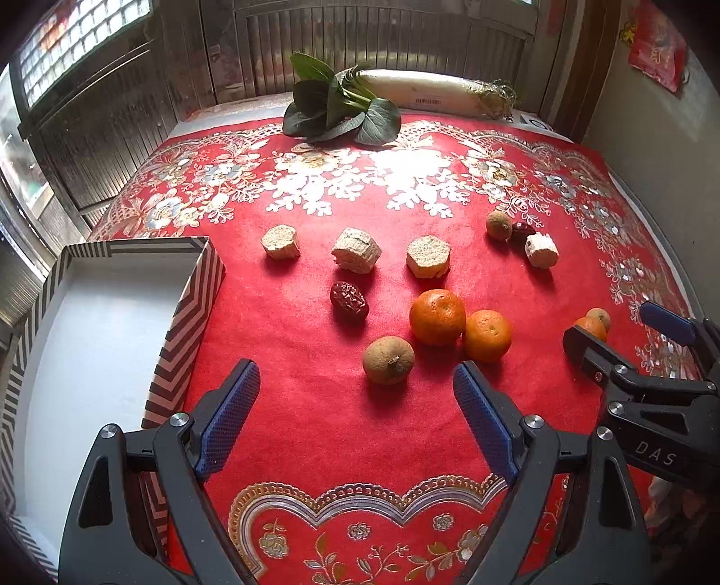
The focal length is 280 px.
Operator: Could you work out the distance between the long white radish at (x=432, y=92) and the brown longan at (x=388, y=360)? Round it. Answer in a sentence.
Robot: A straight line from the long white radish at (x=432, y=92) to the brown longan at (x=388, y=360) would be 42cm long.
Operator: If I drew a straight line from the red date at (x=349, y=300) to the spot at (x=486, y=305), how long would it be? Round it. Answer in a sentence.
Robot: A straight line from the red date at (x=349, y=300) to the spot at (x=486, y=305) would be 10cm long.
Operator: Based on this photo, what's the distance between the spot at (x=195, y=384) and the spot at (x=447, y=386)? Round it. Answer in a sentence.
Robot: The straight-line distance between the spot at (x=195, y=384) and the spot at (x=447, y=386) is 15cm.
Operator: What distance separates the spot at (x=472, y=447) from the spot at (x=145, y=375)? Round it. Answer in a sentence.
Robot: The spot at (x=145, y=375) lies at a distance from the spot at (x=472, y=447) of about 21cm.
Operator: Tell me the distance from the viewpoint to the brown longan at (x=388, y=360). Round it. Answer in a sentence.
Robot: The camera is separated from the brown longan at (x=388, y=360) by 14cm.
Operator: the spot at (x=472, y=447) further than 30cm from cam
Robot: no
